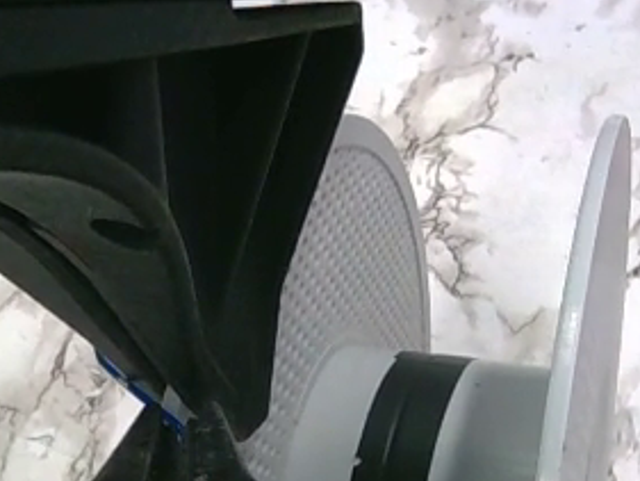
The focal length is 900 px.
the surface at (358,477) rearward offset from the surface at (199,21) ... 3.9 inches
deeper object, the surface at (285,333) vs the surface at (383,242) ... the surface at (383,242)
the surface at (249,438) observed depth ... 7.1 inches
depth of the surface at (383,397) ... 8.1 inches
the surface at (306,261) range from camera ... 7.8 inches
